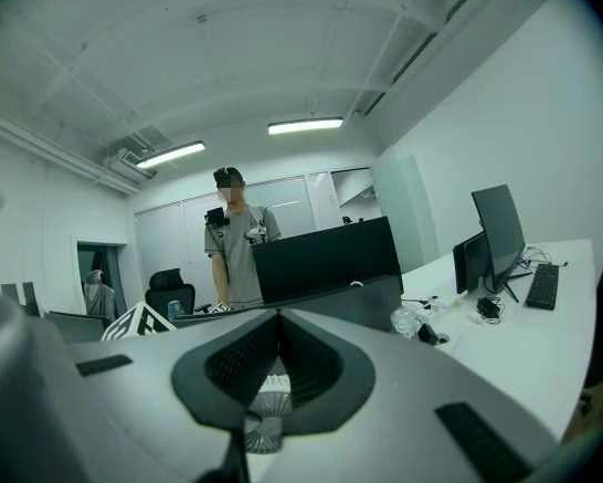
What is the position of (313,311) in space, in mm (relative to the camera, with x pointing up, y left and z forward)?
(-213, -38, 496)

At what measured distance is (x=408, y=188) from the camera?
227.3cm

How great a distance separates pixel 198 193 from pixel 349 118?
3.477 m

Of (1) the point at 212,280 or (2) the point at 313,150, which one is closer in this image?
(1) the point at 212,280

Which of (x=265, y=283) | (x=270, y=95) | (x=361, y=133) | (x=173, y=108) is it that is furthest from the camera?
(x=361, y=133)

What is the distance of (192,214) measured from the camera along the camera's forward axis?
2575 mm

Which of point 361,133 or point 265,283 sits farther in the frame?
point 361,133

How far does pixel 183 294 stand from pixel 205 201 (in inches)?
78.04

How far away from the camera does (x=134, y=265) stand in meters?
2.358

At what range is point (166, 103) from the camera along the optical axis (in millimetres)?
1535

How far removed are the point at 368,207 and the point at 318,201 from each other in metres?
0.990

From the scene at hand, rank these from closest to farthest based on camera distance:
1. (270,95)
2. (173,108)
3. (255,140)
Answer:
(173,108) → (270,95) → (255,140)

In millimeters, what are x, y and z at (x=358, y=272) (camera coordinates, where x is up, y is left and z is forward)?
(-131, -241, 693)

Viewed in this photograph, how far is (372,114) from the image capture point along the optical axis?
9.669 ft

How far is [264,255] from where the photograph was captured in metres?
0.641

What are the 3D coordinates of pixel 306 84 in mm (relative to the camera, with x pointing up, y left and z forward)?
(2351, -136, 1919)

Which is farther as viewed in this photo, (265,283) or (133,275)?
(133,275)

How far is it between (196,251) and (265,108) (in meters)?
2.891

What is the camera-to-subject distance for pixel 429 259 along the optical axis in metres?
2.257

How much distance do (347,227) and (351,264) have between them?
0.157 metres

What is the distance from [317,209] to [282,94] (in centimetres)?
212.3

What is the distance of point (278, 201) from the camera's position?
275.2cm

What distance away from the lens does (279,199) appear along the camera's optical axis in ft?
9.044
